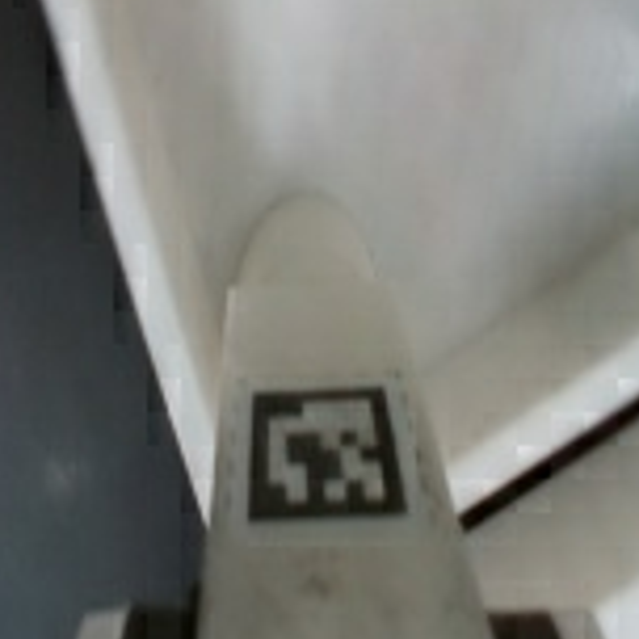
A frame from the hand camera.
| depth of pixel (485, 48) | 5.5 inches |
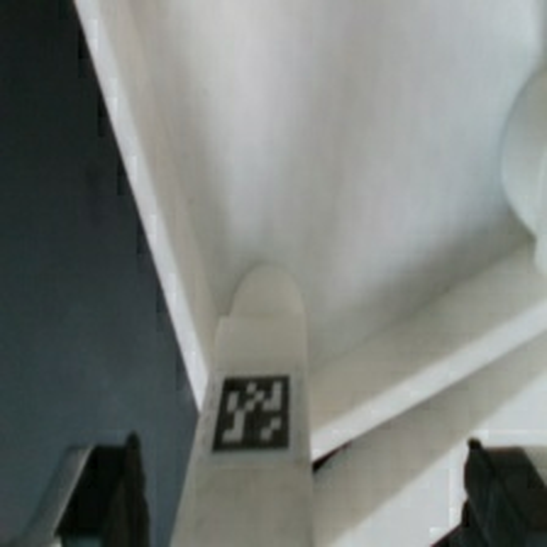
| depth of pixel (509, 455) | 3.0 inches |
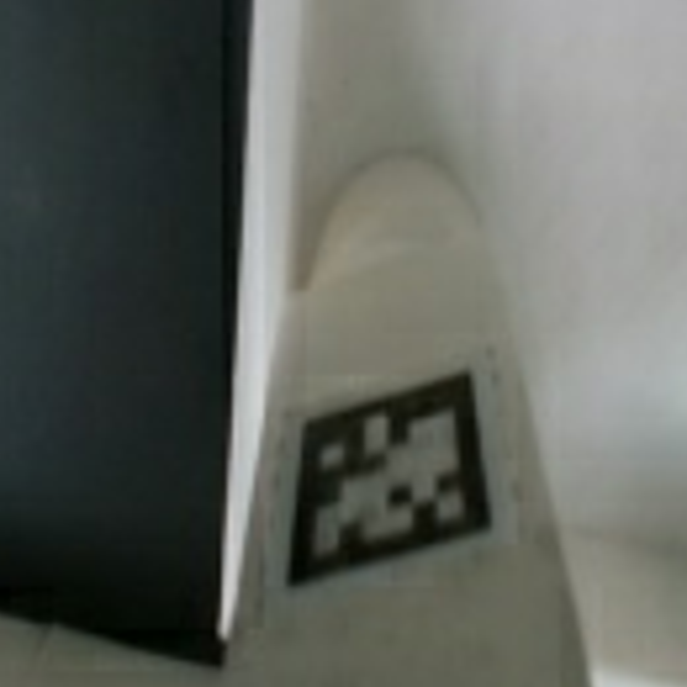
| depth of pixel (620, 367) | 5.6 inches |
